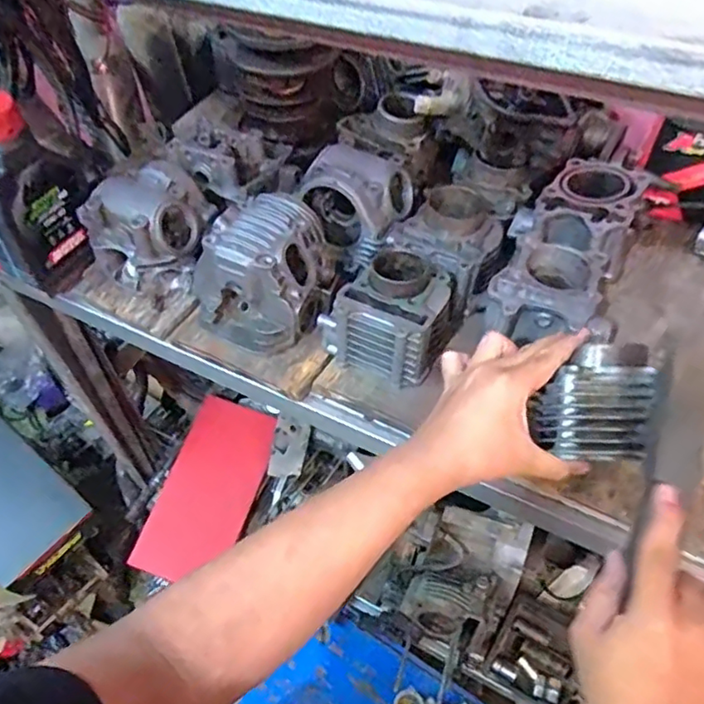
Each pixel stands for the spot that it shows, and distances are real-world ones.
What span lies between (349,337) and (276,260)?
0.330 ft

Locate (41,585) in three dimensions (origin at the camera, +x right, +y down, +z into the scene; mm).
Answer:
(-714, 538, 1255)

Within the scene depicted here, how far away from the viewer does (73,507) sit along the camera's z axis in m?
1.424

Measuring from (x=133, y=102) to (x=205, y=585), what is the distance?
35.44 inches

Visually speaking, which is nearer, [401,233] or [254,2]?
[254,2]

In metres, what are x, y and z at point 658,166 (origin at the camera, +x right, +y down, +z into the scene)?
(0.357, -0.208, 0.751)

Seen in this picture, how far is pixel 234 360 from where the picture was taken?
25.30 inches

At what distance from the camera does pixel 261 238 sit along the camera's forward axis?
59.8 cm

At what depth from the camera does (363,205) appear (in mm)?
668

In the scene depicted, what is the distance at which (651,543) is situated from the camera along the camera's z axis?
0.381 m

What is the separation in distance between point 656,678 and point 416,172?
599 millimetres

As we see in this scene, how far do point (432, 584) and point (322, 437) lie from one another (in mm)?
324

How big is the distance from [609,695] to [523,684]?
0.651 metres

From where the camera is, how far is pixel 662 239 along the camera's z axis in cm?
76.2

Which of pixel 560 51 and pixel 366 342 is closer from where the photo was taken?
pixel 560 51

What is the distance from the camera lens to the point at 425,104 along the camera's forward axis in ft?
2.393

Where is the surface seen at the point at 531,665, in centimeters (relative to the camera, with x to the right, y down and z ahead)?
(29.2, 51.3, 90.4)

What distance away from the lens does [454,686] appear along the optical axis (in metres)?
0.886

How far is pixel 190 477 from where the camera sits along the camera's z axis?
1120 mm

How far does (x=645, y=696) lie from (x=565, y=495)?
0.689 feet

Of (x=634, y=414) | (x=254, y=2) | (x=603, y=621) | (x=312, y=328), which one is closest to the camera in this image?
(x=254, y=2)

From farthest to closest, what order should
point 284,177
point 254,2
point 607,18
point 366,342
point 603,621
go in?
point 284,177, point 366,342, point 603,621, point 254,2, point 607,18

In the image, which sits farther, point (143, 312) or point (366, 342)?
point (143, 312)
